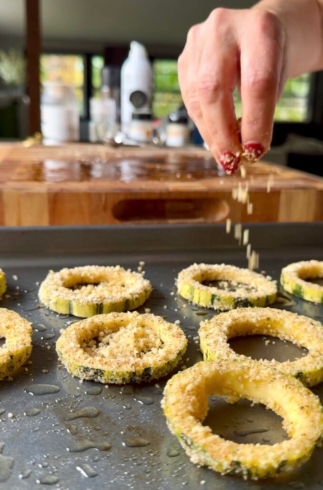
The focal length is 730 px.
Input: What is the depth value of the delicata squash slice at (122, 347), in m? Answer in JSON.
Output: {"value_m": 0.414}
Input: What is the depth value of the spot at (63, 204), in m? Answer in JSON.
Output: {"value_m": 0.565}
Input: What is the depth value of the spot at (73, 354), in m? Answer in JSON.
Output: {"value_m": 0.395}
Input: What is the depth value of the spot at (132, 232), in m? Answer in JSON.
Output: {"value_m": 0.570}
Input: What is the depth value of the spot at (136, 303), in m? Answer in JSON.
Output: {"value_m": 0.471}
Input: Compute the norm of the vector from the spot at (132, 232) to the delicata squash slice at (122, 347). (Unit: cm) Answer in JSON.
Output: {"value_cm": 17.0}
